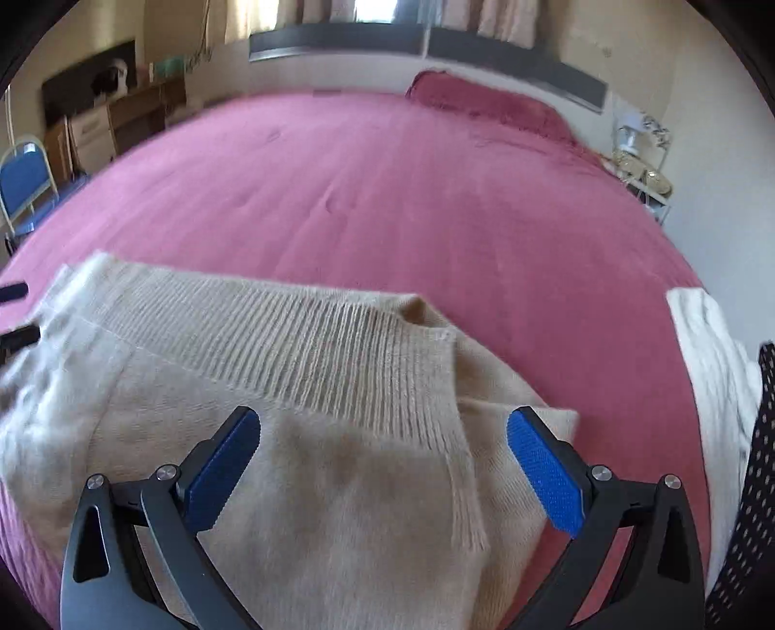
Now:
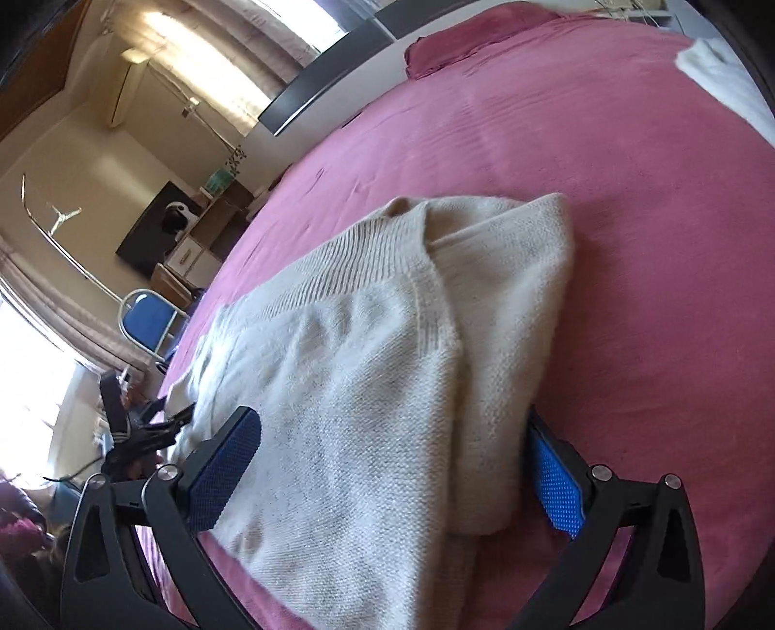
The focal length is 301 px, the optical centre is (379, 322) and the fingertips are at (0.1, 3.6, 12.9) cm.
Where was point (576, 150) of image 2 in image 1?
[586, 349]
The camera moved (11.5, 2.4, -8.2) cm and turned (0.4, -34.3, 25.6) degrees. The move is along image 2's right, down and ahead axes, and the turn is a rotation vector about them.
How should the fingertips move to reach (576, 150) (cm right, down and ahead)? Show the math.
Same point in image 1: (586, 349)
Lens distortion: too large to triangulate
Depth by eye ≈ 16.1 cm
Right of the camera ≈ 14.8 cm
Down from the camera ≈ -12.9 cm
Offset = (right, down, depth) − fingertips = (14.8, -12.9, 16.1) − (0.1, 3.6, 12.9) = (14.7, -16.5, 3.2) cm
Would the fingertips close on that exact spot? no
